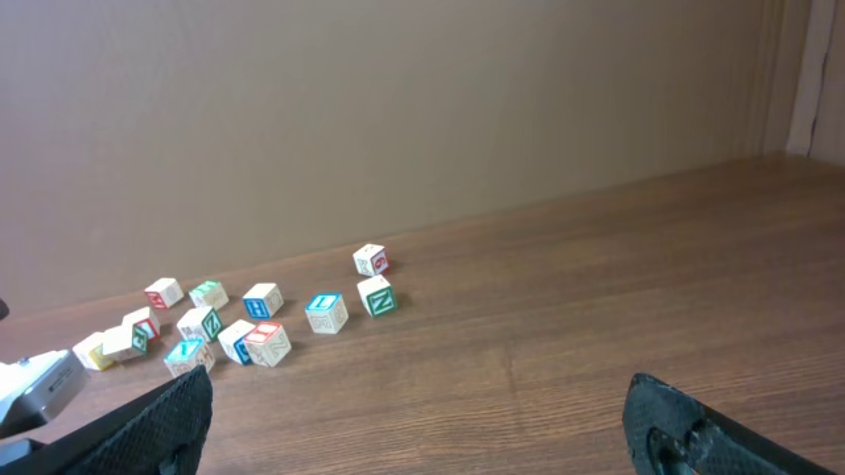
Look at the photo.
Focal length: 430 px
lateral offset of the pale wooden cube at (189, 355) from the gripper fingers? Give it in centimeters. Round it.
22 cm to the left
Euclidean distance, fingertips → the airplane cube at (262, 298)? Give it in centimeters. Round it.
approx. 43 cm
Camera-to-pale wooden cube at (189, 355) range? Give it in centimeters. Round it.
approx. 41 cm
